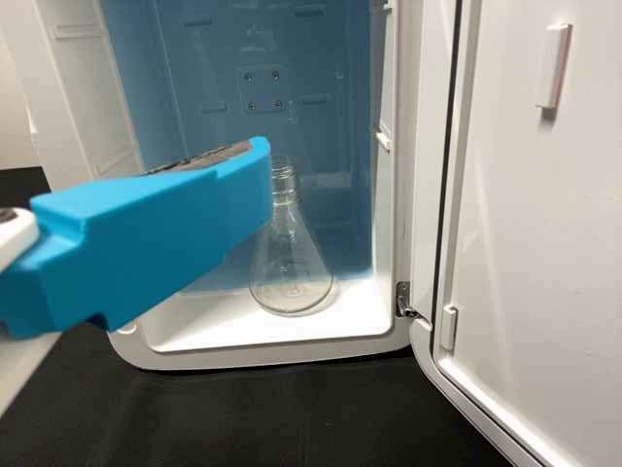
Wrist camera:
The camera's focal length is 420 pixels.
distance from camera to the spot at 549,64, in cm?

Somewhere near 18.1 cm.

What is the true 3D distance from the spot at 298,136 to the spot at 116,417, in cm?

Close to 29.8 cm.

I want to know how far the spot at 507,32 is from the camera. Give it in cm.

The depth is 19.7 cm.

From where this photo was taken, how far away is the spot at 342,439, in cm?

29.3 cm or so.

Can you see whether the spot at 408,36 or the spot at 298,136 is farther from the camera?

The spot at 298,136 is the farther one.

closest to cam between the spot at 116,417 and the spot at 523,221?

Going with the spot at 523,221.

Give the 3D distance separating the spot at 342,439 and the spot at 549,64. Give it in cm.

Roughly 25.3 cm in a straight line.

